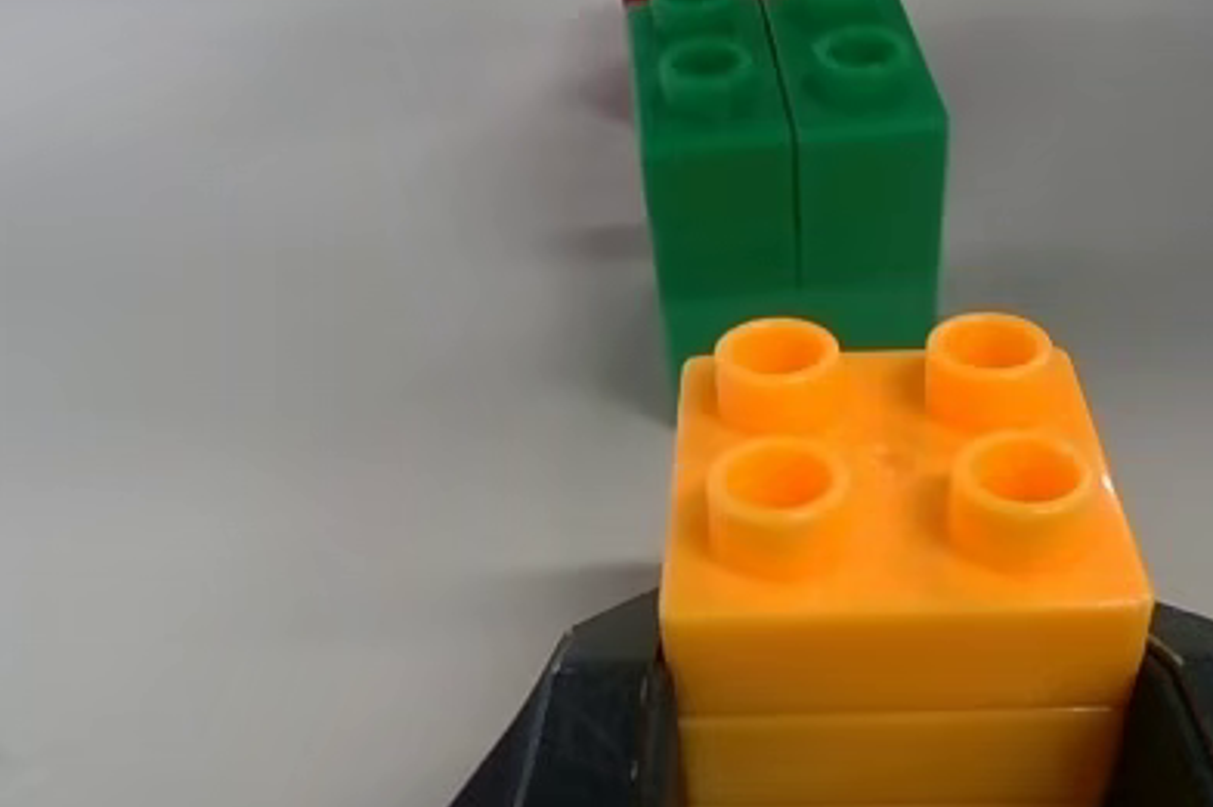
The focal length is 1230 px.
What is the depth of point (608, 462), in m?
0.139
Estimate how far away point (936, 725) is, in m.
0.084
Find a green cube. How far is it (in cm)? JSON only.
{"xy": [719, 162], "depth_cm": 11.9}
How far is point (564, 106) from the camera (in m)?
0.189
